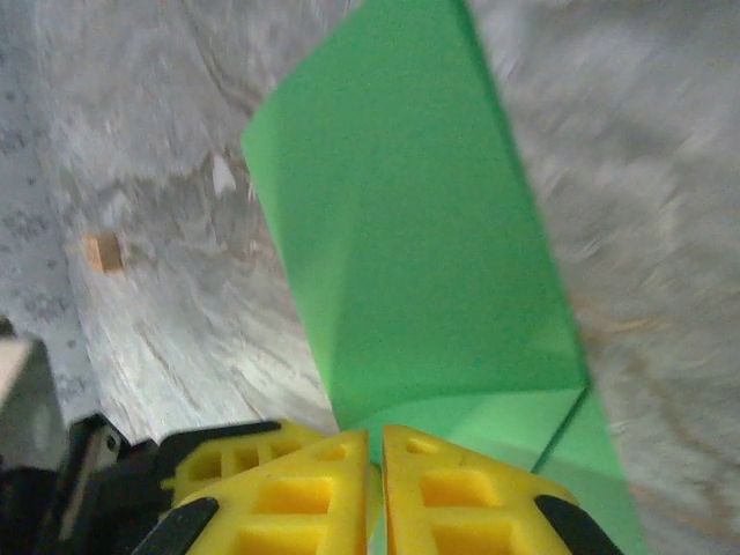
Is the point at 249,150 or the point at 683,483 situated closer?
the point at 683,483

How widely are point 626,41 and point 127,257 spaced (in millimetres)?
360

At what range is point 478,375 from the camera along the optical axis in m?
0.11

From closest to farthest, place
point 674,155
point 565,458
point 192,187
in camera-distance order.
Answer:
1. point 674,155
2. point 565,458
3. point 192,187

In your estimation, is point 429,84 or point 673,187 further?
point 429,84

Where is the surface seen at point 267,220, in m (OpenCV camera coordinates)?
(-0.040, -0.022, 0.175)

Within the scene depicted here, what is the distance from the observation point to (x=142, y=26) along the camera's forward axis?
231 mm

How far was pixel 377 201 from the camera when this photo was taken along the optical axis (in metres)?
0.13

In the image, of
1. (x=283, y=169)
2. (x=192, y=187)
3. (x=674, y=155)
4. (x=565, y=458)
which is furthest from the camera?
(x=192, y=187)

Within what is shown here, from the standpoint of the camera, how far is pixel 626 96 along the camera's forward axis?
3.01 inches

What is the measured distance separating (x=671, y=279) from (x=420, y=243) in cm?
5.8

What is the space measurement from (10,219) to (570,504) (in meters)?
0.74

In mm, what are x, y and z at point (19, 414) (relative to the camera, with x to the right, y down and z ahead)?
(-81, 31, 103)

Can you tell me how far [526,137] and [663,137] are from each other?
0.081ft

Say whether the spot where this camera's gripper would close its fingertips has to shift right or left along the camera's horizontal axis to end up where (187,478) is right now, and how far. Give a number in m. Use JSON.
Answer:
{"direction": "left", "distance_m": 0.056}

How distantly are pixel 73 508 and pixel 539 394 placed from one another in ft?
0.46

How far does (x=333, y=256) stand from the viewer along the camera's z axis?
0.487 ft

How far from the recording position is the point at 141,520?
128 millimetres

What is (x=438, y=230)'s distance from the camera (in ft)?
0.37

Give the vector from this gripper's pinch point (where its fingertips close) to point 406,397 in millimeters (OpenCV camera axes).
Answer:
(9, 0, 43)

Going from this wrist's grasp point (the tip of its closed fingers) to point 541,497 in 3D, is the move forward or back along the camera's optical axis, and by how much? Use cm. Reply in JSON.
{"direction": "back", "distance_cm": 3.1}

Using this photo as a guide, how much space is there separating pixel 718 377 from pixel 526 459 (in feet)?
0.15

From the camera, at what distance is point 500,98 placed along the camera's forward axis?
9.4 centimetres

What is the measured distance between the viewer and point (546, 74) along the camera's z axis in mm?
86

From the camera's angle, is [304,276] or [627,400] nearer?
[627,400]

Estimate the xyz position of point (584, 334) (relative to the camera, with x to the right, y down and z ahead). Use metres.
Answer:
(0.043, 0.011, 0.090)

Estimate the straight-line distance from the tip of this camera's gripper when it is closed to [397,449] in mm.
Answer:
16
